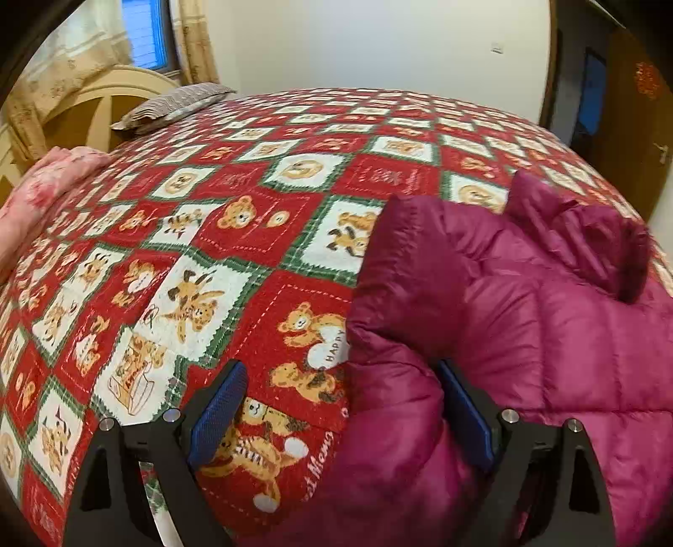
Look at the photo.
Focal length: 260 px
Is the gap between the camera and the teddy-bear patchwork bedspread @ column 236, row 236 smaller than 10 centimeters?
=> no
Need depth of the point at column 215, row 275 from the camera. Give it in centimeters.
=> 16.2 centimeters
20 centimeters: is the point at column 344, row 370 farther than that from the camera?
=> no
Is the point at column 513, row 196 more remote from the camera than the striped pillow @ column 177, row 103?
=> no
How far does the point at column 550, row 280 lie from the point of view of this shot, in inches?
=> 4.9 inches
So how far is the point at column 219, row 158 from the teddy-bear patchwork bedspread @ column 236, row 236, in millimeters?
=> 236 millimeters
